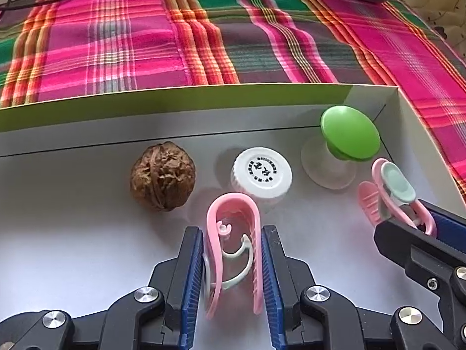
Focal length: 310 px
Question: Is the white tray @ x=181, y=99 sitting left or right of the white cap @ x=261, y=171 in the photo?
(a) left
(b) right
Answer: a

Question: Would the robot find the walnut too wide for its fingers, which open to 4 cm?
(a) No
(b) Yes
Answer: a

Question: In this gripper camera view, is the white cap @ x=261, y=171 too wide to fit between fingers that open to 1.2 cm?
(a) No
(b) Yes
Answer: b

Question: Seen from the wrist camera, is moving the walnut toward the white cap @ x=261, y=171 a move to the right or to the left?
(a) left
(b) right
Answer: b

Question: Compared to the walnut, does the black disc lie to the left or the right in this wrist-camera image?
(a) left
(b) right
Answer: a

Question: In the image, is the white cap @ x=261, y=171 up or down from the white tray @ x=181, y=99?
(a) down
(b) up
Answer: a

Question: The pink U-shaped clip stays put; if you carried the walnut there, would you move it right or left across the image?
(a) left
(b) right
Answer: b

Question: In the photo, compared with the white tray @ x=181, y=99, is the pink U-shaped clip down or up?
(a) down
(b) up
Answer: a

